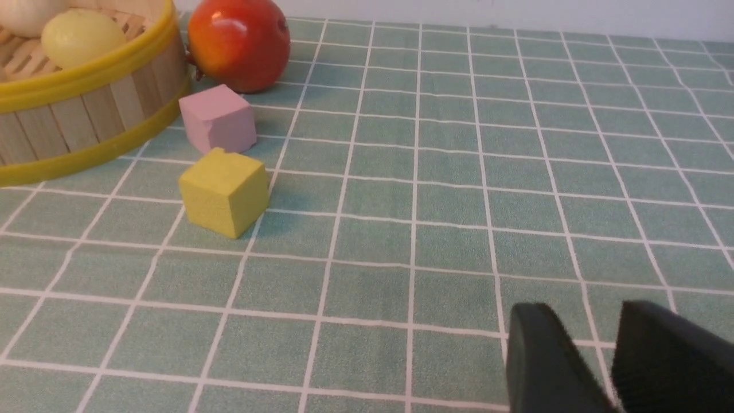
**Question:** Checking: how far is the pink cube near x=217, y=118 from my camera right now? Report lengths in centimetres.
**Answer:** 34 centimetres

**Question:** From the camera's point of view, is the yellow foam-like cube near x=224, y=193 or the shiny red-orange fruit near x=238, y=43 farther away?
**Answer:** the shiny red-orange fruit

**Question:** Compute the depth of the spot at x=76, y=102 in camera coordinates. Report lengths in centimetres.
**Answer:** 32 centimetres

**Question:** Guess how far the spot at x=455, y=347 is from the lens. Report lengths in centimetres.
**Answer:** 26 centimetres

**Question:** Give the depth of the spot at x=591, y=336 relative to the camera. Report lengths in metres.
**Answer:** 0.27 metres

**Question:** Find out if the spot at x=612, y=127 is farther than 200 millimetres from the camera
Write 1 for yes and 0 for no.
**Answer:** 1

